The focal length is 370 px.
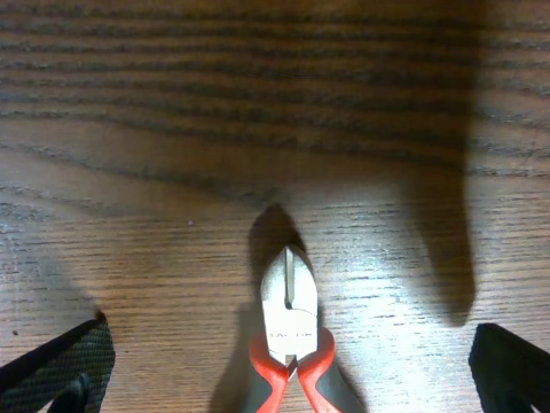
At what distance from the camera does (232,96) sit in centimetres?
7.1

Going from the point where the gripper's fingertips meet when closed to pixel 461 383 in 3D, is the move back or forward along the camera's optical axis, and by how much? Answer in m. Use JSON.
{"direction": "forward", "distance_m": 0.019}

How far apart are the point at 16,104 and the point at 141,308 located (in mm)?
53

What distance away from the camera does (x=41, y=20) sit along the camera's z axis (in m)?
0.06

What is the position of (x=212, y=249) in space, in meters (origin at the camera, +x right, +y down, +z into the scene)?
(-0.014, 0.010, 0.088)

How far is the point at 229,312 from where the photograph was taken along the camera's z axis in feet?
0.32

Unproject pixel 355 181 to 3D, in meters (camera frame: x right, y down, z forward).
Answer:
(0.017, -0.005, 0.079)

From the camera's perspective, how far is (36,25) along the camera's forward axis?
0.07 m

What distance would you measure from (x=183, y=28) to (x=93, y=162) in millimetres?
33

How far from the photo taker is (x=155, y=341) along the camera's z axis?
102mm

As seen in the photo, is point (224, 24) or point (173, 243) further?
point (173, 243)

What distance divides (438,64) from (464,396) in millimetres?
105

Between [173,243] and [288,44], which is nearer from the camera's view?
[288,44]

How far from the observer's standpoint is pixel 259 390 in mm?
96

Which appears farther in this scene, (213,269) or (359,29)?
(213,269)

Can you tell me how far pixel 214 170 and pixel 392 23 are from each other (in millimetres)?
44

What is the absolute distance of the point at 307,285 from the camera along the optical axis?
0.269ft

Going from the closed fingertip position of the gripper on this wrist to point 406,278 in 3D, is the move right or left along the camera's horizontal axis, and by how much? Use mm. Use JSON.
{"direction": "right", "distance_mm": 29}

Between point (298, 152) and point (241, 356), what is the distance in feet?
0.21

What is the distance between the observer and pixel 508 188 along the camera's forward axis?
0.264ft

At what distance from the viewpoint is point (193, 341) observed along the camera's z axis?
103mm

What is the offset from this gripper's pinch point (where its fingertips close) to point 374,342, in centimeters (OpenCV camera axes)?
(2.4, 0.4, 0.9)

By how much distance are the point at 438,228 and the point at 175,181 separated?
60mm

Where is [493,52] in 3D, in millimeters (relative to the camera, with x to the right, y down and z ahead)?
(41, -29, 67)

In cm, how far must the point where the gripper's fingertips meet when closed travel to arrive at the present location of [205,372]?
3.1
